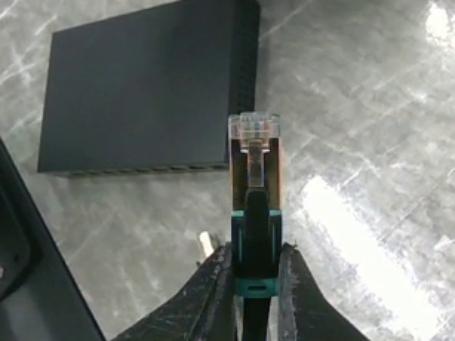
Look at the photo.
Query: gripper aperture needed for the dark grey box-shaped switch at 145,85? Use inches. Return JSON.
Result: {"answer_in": 3.9}
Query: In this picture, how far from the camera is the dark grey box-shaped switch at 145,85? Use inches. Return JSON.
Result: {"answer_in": 13.8}
